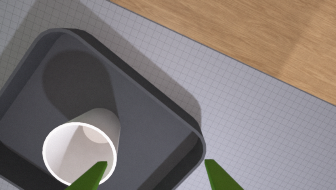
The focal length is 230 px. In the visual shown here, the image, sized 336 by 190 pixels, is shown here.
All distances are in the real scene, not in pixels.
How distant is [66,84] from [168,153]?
184 mm

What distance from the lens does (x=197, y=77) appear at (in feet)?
1.058

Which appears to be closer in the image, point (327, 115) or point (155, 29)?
point (155, 29)

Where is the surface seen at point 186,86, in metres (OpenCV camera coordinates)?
(0.027, -0.012, 0.326)

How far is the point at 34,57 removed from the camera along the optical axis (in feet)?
0.929

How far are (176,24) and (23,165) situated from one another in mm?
798

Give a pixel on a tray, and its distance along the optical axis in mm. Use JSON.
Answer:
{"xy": [79, 88], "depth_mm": 323}

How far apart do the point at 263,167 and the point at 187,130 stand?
0.139 meters

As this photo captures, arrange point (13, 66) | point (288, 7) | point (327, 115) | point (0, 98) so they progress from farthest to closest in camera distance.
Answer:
point (288, 7) > point (327, 115) > point (13, 66) > point (0, 98)

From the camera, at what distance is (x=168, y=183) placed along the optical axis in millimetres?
336

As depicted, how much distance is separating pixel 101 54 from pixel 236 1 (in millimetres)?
852

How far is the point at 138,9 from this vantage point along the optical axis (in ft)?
3.145

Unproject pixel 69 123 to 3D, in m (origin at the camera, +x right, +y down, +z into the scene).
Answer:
(-0.107, 0.031, 0.245)

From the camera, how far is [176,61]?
31.6 centimetres

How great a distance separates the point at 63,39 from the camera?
0.305m

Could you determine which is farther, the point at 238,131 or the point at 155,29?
the point at 238,131

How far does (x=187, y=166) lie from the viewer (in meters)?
0.323

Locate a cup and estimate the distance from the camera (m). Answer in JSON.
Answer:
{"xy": [83, 145], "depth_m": 0.322}

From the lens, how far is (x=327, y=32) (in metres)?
0.987
